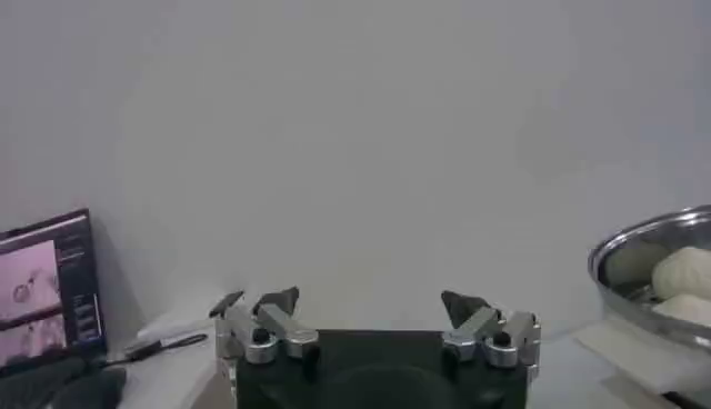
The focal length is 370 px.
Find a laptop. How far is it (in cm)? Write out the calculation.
Pixel: (52, 331)
Edge pixels: (35, 225), (54, 362)
Apparent span = sqrt((54 - 35)**2 + (362 - 225)**2) = 138 px
True span ~ 24.2 cm
Depth = focal length * true span / apparent span = 370 * 24.2 / 138 = 64.9 cm
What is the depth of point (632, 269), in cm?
40.9
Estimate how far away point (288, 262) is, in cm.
64.2
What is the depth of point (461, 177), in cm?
59.8
